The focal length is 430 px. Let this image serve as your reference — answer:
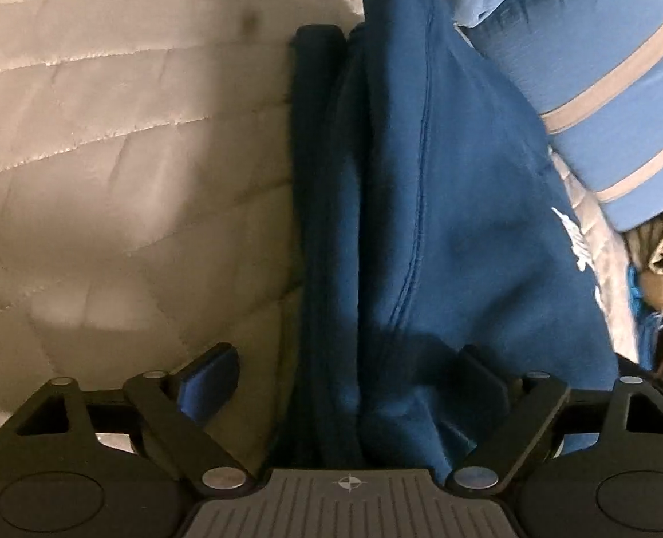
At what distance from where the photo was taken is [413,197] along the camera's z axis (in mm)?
124

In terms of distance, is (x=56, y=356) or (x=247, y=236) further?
(x=247, y=236)

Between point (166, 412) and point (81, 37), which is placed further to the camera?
point (81, 37)

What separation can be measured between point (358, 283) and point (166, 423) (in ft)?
0.206

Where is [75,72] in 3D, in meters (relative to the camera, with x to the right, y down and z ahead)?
(-0.091, -0.067, 0.116)

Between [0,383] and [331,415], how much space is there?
0.088 metres

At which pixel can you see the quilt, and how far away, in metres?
(84, 114), 0.117 metres

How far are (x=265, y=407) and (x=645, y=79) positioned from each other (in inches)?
24.03

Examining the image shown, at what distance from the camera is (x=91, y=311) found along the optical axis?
4.12 inches

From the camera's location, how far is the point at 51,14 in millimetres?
111

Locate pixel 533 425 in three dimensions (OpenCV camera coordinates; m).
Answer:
(0.038, 0.030, 0.070)

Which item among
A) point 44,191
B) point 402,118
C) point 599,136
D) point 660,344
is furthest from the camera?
point 660,344

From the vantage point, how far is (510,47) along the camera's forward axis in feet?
1.342

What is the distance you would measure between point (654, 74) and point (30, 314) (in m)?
0.671

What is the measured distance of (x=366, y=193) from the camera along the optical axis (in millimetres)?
126

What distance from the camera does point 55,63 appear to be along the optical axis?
111 mm

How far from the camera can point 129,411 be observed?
8.4cm

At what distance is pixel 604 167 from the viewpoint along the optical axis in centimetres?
54.3
